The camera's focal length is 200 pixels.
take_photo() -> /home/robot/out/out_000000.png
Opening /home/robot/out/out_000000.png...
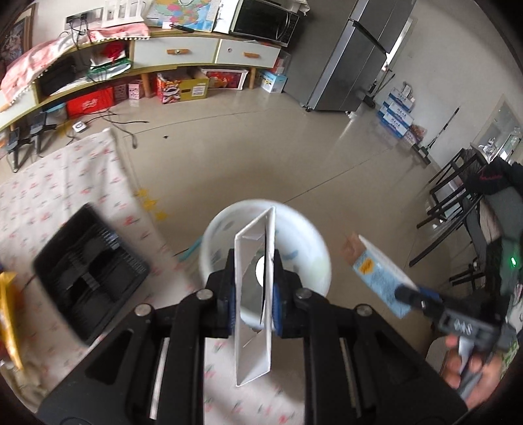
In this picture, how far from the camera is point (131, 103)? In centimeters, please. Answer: 86.7 centimetres
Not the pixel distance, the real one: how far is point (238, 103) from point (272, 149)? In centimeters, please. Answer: 46.3 centimetres
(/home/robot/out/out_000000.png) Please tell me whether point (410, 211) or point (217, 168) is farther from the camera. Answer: point (410, 211)
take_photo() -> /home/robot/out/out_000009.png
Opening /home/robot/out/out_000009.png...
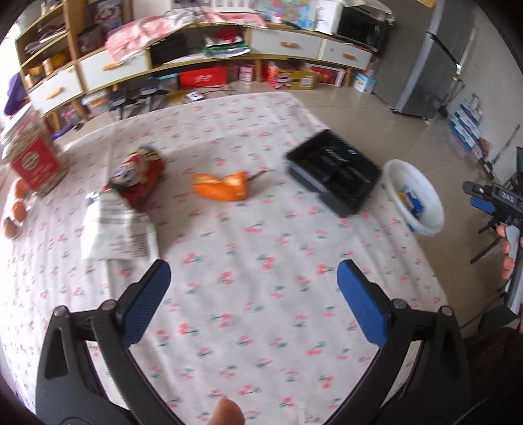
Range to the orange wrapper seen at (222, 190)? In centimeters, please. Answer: 23.3 centimetres
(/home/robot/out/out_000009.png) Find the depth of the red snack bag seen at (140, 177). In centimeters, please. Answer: 20.4 centimetres
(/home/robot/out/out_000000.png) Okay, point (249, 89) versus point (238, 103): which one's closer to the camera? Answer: point (238, 103)
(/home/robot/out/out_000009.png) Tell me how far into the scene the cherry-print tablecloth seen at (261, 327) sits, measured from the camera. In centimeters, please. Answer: 17.0 centimetres
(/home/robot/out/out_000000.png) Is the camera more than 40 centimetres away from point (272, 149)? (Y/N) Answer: Y
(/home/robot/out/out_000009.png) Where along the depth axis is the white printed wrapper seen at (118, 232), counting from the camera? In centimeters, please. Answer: 17.5 centimetres
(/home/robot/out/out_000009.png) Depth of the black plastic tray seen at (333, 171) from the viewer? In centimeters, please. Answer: 25.0 centimetres
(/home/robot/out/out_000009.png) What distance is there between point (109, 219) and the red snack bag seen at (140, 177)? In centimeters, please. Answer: 6.1 centimetres
